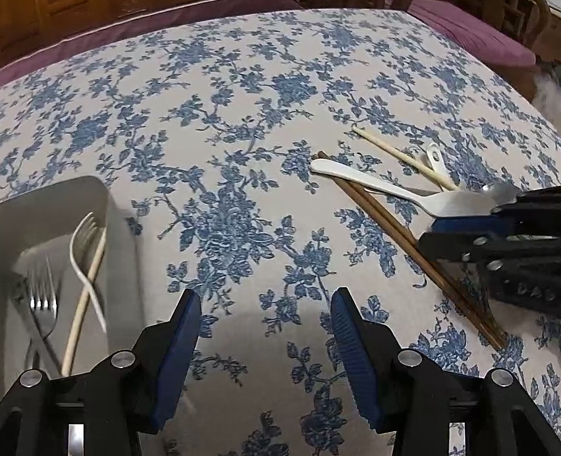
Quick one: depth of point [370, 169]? 261 millimeters
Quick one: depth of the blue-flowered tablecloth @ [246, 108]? 308 millimeters
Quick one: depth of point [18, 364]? 153 millimeters
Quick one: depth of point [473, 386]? 64 millimeters
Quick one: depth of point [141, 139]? 283 millimeters
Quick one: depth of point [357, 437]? 146 millimeters
